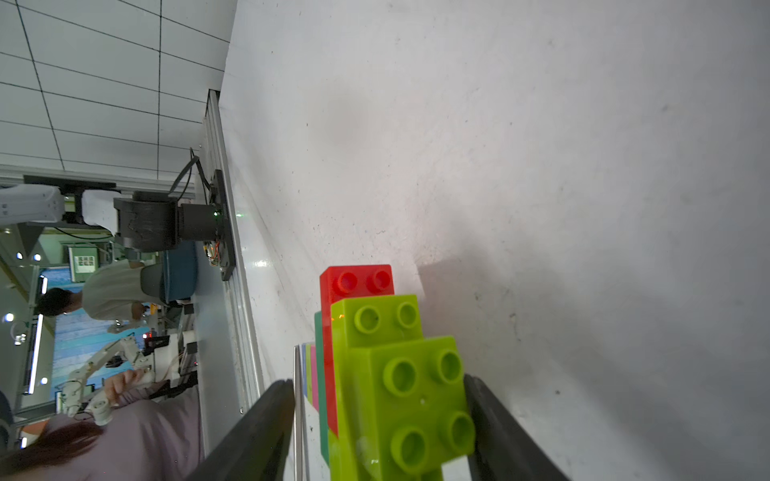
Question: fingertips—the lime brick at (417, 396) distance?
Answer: 1.0in

